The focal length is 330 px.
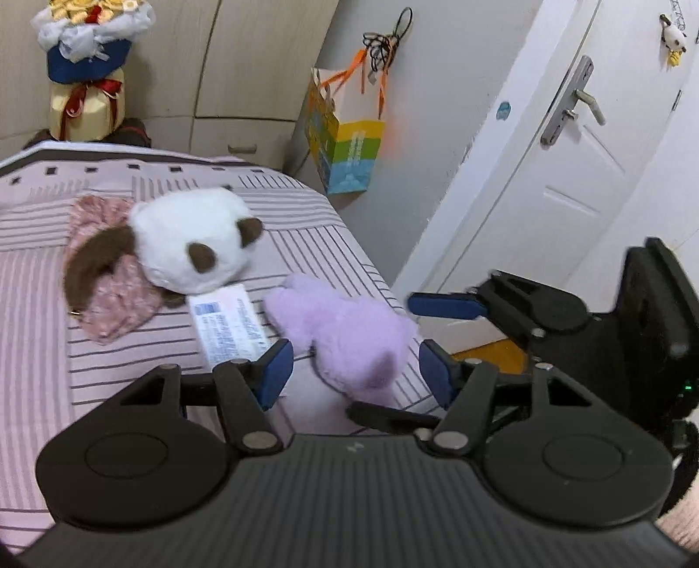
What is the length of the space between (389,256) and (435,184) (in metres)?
0.196

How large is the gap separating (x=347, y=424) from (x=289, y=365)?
7.7 centimetres

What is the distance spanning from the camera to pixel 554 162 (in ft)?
1.961

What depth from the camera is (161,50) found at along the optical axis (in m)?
0.592

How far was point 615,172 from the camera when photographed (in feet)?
2.461

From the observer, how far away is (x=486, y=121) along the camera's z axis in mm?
466

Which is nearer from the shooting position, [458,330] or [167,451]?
[167,451]

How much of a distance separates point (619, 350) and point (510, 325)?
0.074 meters

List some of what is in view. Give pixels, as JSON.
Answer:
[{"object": "striped bed", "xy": [38, 349]}]

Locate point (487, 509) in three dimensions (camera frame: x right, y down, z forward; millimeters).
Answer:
(22, 40, 40)

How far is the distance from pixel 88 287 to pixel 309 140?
0.728 metres

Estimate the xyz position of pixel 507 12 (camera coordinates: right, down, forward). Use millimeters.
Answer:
(262, -435, 376)

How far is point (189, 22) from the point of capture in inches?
22.73

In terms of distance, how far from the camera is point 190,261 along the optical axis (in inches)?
6.54

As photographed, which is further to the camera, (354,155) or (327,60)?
(327,60)

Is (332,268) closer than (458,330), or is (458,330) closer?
(332,268)

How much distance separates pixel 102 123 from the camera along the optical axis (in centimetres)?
48.8

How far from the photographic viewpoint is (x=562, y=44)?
0.381m
